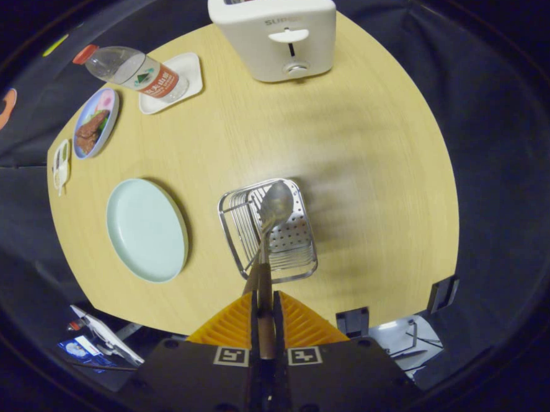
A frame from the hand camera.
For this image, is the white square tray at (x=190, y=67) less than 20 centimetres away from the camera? No.
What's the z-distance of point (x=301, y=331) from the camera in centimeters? 8.3
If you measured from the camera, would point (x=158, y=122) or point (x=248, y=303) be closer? point (x=248, y=303)
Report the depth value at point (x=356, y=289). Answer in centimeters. 28.9
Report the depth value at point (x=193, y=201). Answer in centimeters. 29.8
